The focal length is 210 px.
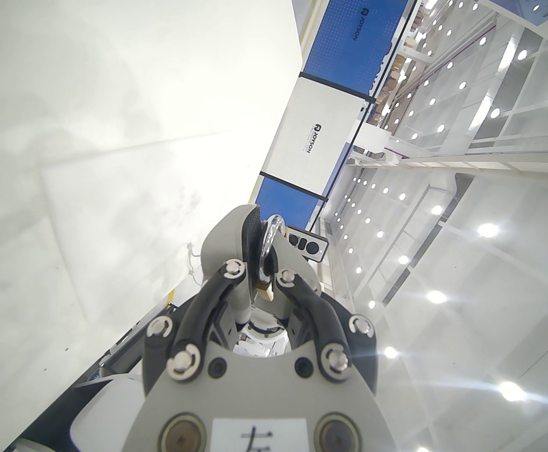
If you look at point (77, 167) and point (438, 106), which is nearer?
point (77, 167)

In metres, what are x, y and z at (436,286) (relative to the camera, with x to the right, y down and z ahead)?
(5.583, 1.981, 6.450)

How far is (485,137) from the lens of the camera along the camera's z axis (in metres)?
6.27

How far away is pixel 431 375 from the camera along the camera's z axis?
219.33 inches

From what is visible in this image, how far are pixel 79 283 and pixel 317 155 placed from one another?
2.94 m

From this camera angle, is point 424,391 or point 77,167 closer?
point 77,167

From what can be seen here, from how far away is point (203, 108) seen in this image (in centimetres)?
25.1

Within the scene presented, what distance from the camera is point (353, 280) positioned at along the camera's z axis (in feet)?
34.68

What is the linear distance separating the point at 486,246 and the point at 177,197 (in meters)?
8.14

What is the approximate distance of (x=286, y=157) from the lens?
9.636ft

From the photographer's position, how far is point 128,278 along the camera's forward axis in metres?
0.27

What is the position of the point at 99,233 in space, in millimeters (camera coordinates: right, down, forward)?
(-160, 7, 190)

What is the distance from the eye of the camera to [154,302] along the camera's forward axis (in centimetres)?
38.7

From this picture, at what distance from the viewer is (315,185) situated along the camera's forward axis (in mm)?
2947

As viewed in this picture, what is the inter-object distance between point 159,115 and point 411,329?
9.05 metres

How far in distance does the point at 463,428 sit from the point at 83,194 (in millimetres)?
8131

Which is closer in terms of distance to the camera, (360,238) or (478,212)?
(478,212)
